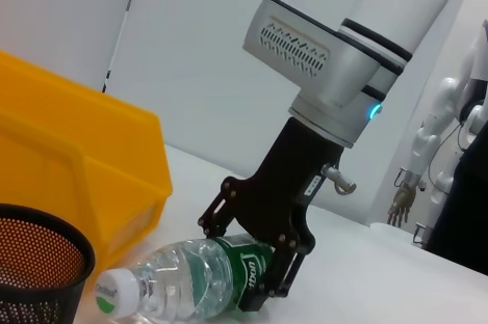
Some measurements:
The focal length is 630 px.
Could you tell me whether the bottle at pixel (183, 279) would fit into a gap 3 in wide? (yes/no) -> yes
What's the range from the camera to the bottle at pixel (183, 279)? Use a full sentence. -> Looking through the camera, the bottle at pixel (183, 279) is about 44.5 cm away.
